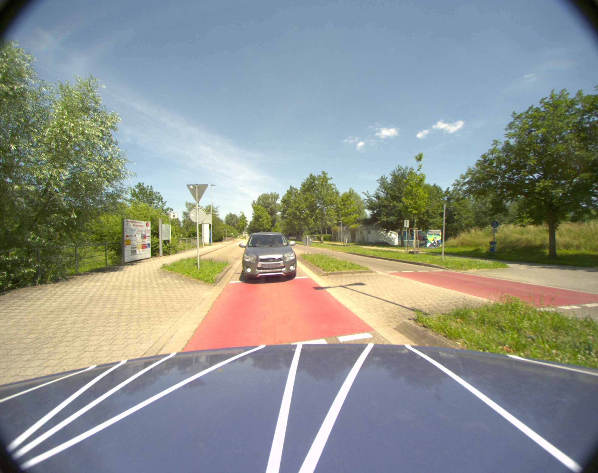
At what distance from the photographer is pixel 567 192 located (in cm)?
1091

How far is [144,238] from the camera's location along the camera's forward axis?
11456 millimetres

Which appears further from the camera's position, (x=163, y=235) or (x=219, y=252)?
(x=219, y=252)

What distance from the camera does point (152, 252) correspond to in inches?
517

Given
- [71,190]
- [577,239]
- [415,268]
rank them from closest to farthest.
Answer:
[71,190]
[415,268]
[577,239]

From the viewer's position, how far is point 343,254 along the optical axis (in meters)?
16.7

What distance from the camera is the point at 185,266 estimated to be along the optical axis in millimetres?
9575

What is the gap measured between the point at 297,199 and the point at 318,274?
3894 centimetres

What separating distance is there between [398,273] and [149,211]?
14570mm

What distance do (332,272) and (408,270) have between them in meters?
4.37

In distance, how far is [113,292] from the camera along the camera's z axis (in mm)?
5939

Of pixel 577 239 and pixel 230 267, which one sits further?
pixel 577 239

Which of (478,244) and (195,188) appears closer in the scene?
(195,188)

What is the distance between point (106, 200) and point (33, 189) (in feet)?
5.93

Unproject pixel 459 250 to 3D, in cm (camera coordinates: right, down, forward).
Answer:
(1546, 116, 2035)

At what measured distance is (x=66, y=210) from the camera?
7174 mm

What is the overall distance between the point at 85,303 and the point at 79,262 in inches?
167

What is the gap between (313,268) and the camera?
8.84 m

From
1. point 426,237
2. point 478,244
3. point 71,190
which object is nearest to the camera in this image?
point 71,190

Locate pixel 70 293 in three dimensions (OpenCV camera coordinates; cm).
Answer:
(-615, 146, 561)

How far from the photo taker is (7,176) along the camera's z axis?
199 inches

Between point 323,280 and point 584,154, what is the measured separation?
49.7 feet

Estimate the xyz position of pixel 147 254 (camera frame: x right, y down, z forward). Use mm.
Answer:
(-8563, 872, 11759)
